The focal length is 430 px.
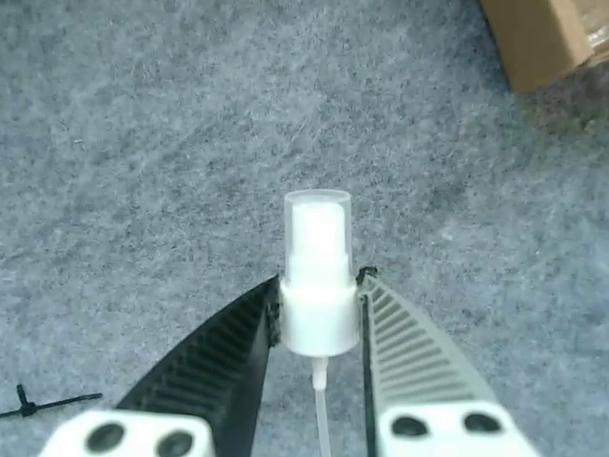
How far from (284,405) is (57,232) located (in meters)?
0.117

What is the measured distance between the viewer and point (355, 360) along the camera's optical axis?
0.172 meters

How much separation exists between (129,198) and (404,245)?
0.109 metres

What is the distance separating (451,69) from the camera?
15.3cm

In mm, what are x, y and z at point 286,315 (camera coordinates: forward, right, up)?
(124, -5, -25)

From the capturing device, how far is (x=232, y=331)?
10.6 cm

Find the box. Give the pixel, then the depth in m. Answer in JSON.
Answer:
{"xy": [547, 39], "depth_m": 0.117}

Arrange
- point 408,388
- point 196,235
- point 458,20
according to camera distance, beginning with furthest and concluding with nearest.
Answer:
point 196,235
point 458,20
point 408,388

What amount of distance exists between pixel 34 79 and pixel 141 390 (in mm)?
142

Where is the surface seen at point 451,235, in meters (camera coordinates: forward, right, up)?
(0.161, 0.055, -0.003)

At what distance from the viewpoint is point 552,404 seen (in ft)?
0.549

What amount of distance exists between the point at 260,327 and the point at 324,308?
2.0 centimetres

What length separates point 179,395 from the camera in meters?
0.084

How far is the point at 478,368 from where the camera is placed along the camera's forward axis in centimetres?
16.8

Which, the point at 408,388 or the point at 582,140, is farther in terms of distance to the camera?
the point at 582,140

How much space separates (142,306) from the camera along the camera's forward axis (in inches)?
6.99

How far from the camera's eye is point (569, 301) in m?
0.161

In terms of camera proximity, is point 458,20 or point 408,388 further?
point 458,20
